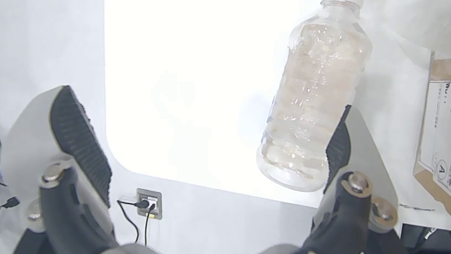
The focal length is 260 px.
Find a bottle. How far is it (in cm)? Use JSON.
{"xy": [328, 47], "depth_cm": 20.0}
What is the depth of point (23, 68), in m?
1.199
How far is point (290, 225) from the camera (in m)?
0.889
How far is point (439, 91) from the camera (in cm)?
20.9
